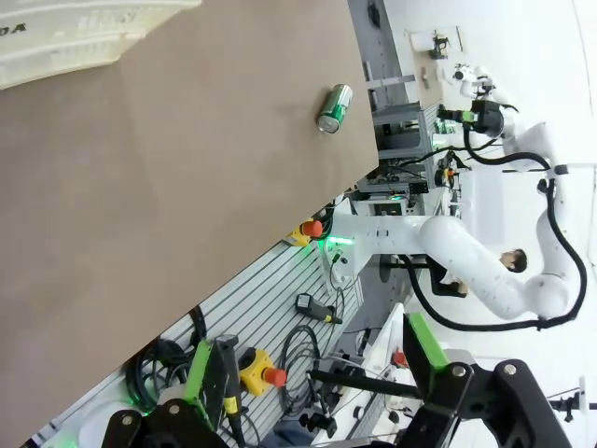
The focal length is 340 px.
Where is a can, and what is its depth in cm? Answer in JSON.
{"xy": [339, 98], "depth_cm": 70.9}
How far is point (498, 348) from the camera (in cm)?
282.2
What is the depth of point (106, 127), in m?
0.332
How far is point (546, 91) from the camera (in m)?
2.834
